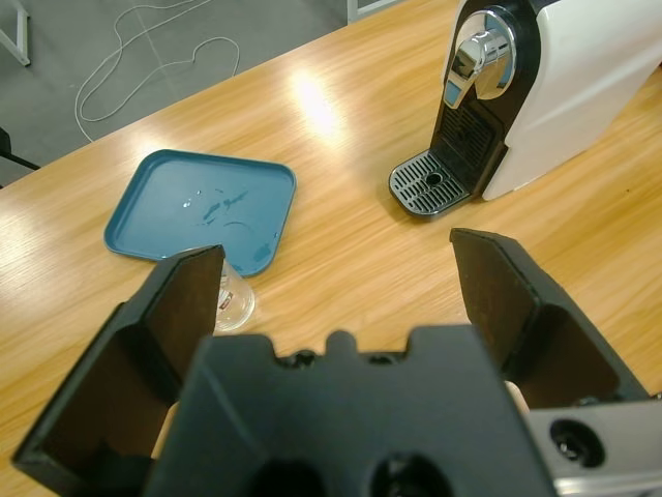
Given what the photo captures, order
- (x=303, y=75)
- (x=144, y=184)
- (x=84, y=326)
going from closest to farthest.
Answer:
(x=84, y=326), (x=144, y=184), (x=303, y=75)

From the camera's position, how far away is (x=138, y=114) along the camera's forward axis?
1605mm

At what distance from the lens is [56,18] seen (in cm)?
210.1

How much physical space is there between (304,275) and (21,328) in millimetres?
367

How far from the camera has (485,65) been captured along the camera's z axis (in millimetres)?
233

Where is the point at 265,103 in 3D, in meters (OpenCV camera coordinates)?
(-0.115, -0.263, 0.488)

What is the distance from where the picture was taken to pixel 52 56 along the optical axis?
1.911 meters

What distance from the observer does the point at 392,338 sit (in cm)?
33.6

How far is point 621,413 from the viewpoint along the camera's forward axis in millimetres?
47

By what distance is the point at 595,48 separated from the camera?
22.1 cm

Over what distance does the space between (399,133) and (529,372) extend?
424mm

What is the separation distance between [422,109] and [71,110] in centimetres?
212.8

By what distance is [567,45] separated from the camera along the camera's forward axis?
20.7cm

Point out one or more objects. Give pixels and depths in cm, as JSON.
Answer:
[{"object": "tumbler", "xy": [233, 300], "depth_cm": 33.5}]

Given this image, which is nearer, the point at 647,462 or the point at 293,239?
the point at 647,462

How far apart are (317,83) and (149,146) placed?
0.281 metres

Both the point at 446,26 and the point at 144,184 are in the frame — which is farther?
the point at 446,26

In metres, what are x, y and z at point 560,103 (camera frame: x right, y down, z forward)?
(0.190, -0.142, 0.260)
